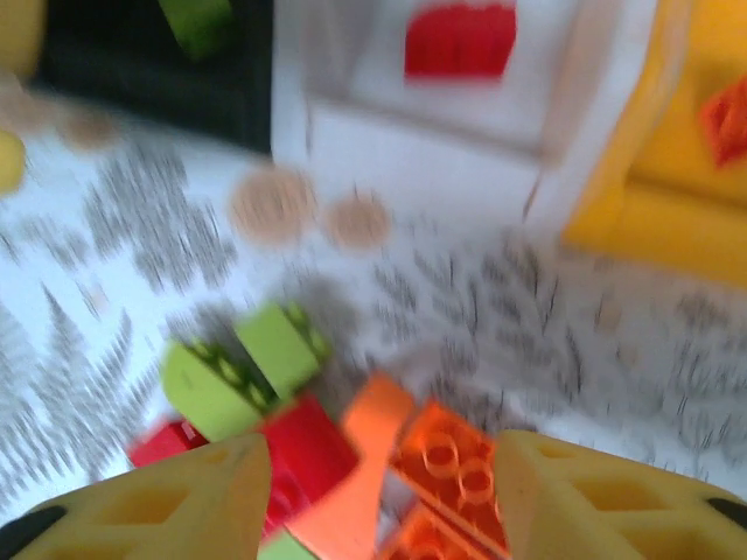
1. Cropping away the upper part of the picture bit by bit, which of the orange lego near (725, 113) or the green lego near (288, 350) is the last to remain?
the green lego
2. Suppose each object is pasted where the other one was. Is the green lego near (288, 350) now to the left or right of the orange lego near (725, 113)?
right
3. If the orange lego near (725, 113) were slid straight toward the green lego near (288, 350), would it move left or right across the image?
left
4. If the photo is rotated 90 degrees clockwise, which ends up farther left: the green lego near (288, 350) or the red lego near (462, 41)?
the green lego
